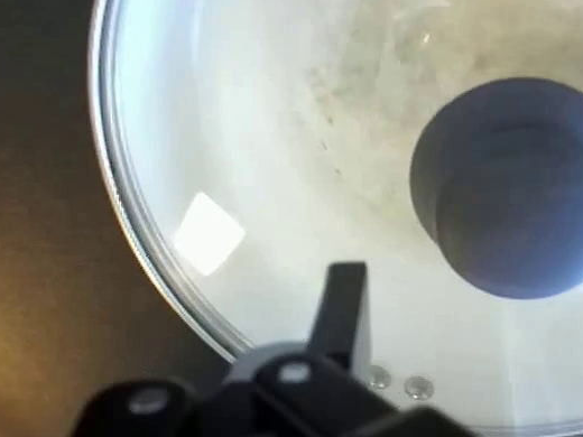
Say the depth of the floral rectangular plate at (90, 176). This photo doesn't show any floral rectangular plate.
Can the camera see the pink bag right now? no
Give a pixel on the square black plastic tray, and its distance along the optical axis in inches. I can't find the square black plastic tray in this picture.
Give the pixel coordinates of the lid. (280, 90)
how far behind the spot at pixel (376, 434), depth-wise, is the spot at pixel (295, 197)? 10.6 inches
At what distance from the camera does the spot at pixel (431, 68) appear? 12.7 inches
